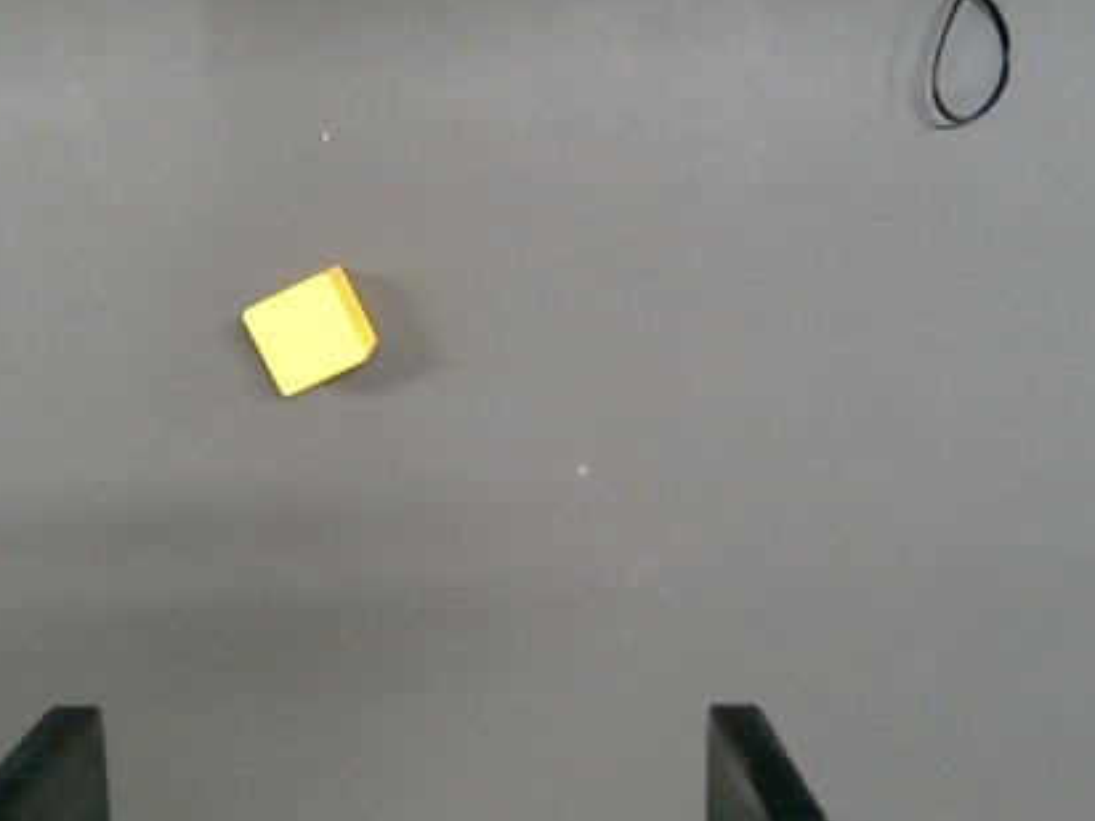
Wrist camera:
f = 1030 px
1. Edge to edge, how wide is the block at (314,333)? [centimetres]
Approx. 5.5 centimetres.
